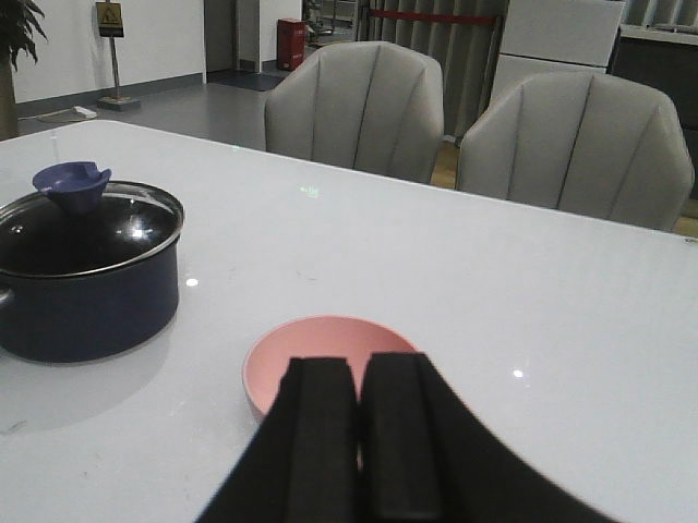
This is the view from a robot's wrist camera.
the surface at (x=586, y=204) further than 90 inches from cam
no
Estimate the distance that separates the surface at (x=586, y=204) and the surface at (x=558, y=391). Report lengths in inches.
34.9
how far away is the surface at (x=35, y=298) from the camera in this shot
Report lengths in inches.
16.4
is the surface at (x=28, y=391) closer than 10 inches to the camera
no
